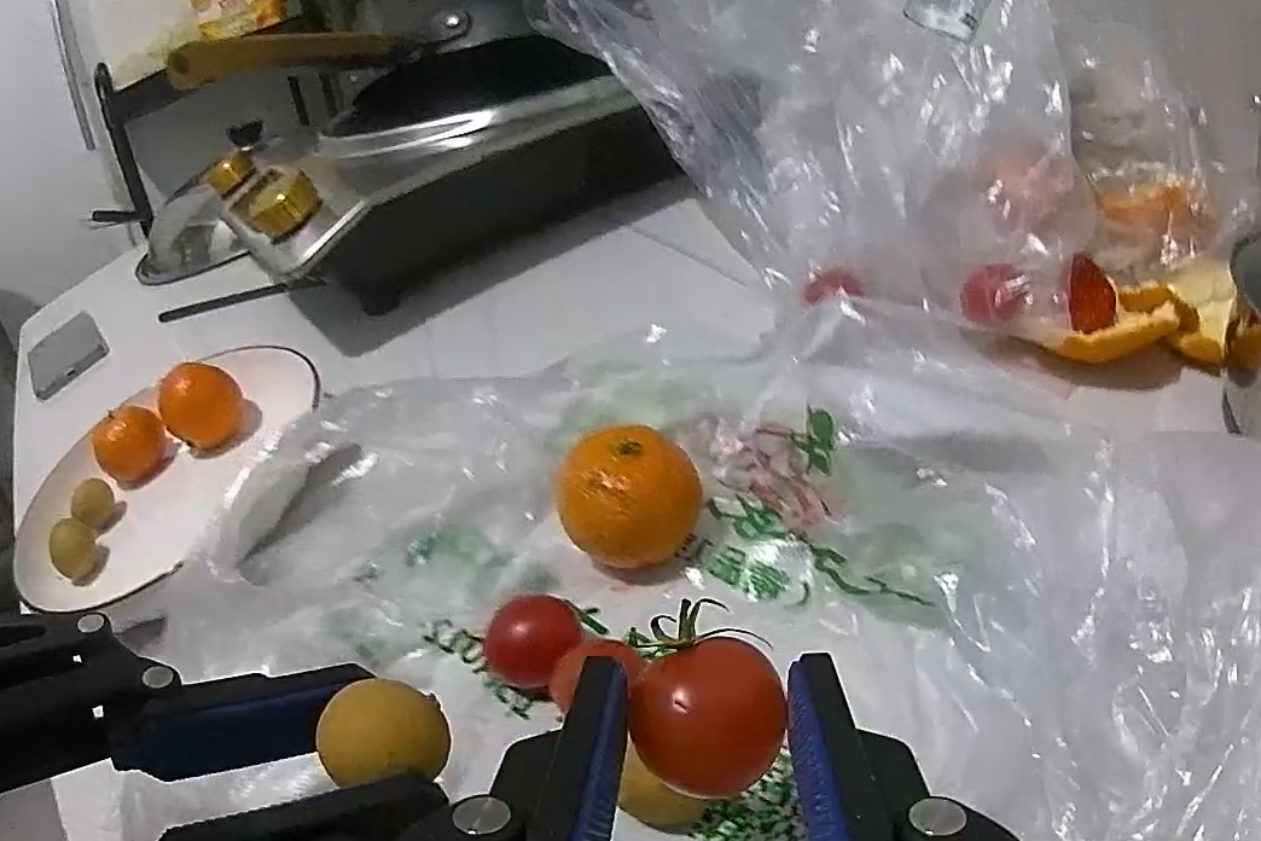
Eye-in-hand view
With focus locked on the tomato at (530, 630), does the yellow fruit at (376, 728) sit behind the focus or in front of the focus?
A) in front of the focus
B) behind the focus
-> A
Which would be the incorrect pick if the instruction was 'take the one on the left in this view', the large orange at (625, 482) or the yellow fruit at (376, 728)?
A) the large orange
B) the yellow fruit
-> A
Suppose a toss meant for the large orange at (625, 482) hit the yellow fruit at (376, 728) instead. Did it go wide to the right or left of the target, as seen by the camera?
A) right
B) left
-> B
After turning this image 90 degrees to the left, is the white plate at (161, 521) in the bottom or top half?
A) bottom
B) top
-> A
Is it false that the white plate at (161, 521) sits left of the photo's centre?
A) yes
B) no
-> B
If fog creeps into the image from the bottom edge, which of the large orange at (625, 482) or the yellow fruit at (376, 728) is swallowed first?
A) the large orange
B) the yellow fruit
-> B
